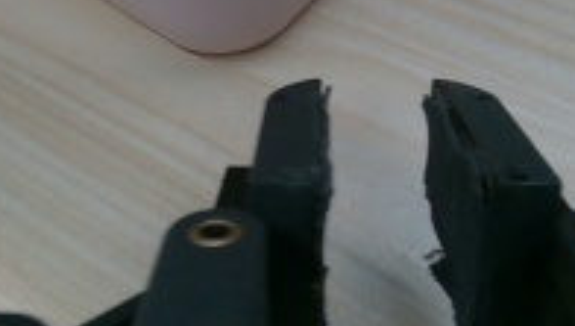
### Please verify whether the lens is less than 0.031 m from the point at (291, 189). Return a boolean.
false

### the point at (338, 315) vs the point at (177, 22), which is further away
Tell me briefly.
I'd go with the point at (177, 22).

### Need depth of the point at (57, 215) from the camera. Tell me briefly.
I'd say 0.139 m.

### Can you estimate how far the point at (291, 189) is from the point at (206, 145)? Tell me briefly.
Approximately 0.073 m.

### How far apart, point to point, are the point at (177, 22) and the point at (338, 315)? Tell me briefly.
approx 0.075 m

